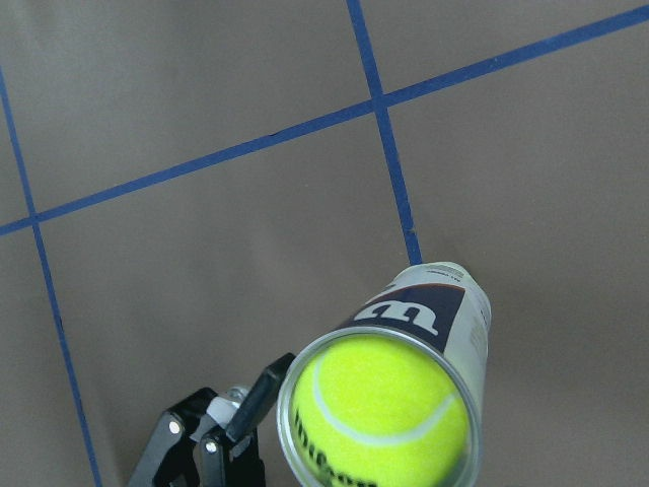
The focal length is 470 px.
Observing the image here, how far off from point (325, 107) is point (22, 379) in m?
0.48

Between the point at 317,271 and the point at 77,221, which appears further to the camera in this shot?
the point at 77,221

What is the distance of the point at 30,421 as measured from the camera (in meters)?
0.55

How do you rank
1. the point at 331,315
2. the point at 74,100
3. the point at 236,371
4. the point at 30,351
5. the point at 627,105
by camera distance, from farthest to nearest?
the point at 30,351, the point at 74,100, the point at 236,371, the point at 331,315, the point at 627,105

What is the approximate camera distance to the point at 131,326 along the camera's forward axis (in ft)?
1.58

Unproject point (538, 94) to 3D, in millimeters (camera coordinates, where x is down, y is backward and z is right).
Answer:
(-104, -330, 151)

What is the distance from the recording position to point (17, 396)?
0.55 meters

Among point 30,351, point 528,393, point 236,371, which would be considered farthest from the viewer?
point 30,351

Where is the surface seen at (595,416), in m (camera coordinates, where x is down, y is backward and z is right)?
(0.126, -0.336, 0.195)

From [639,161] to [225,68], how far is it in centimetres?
33.1

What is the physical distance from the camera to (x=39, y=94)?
494mm

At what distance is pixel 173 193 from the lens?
0.45 meters

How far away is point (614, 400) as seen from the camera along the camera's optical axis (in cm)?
33.1

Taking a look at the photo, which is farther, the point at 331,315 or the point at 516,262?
the point at 331,315

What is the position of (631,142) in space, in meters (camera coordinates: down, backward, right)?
(-0.067, -0.313, 0.206)

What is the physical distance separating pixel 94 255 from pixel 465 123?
38.7cm

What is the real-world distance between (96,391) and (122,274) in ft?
0.45

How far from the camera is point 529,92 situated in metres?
0.33

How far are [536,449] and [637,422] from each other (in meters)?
0.07

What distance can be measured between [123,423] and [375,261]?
1.090 feet

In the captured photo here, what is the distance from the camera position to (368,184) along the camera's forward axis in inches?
14.92

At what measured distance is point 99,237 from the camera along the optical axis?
0.48 m

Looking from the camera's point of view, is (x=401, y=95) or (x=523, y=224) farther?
(x=401, y=95)
